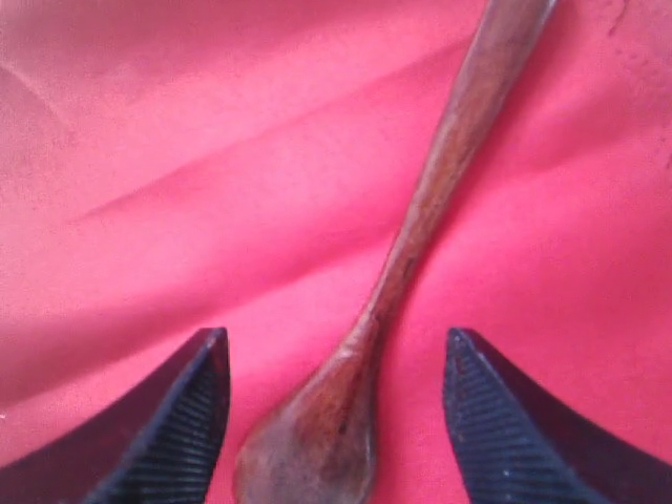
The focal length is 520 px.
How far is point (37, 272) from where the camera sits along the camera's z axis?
15.2cm

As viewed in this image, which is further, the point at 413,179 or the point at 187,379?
the point at 413,179

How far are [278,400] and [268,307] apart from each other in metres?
0.03

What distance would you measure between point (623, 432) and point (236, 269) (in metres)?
0.12

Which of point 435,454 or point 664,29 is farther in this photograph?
point 435,454

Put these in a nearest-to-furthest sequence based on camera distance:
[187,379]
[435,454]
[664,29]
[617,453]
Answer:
[617,453], [187,379], [664,29], [435,454]

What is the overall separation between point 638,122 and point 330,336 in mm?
101

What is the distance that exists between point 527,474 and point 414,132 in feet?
0.29

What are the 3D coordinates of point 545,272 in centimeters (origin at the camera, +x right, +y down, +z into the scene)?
(5.9, 1.2, 14.4)

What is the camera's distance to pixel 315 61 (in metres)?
0.14

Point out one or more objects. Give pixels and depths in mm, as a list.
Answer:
- dark wooden spoon (420, 232): 143 mm

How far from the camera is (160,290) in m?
0.15

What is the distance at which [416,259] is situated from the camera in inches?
5.70

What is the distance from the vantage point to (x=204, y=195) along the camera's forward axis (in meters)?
0.15

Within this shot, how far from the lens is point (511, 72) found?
0.13 metres

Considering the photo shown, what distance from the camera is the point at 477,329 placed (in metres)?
0.15

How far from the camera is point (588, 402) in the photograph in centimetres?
14.9

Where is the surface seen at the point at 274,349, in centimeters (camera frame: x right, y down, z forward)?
(-1.7, 3.5, 15.1)
